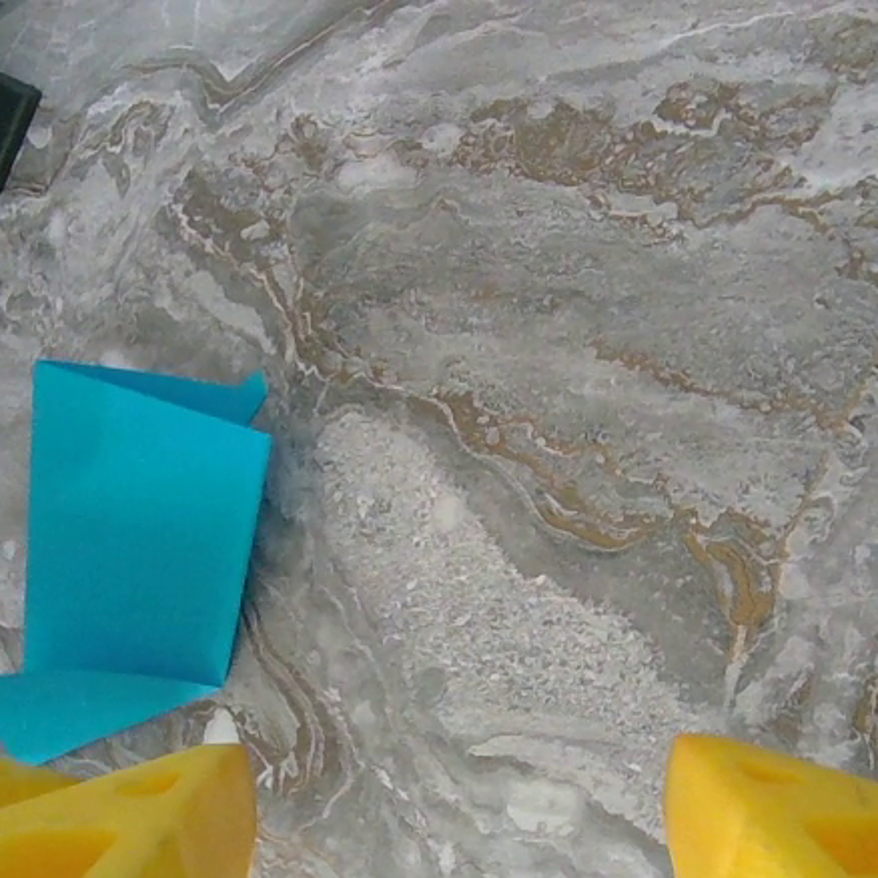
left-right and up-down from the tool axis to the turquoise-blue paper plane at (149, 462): left by 0.109 metres, down by 0.041 metres
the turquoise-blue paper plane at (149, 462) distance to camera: 0.281 metres
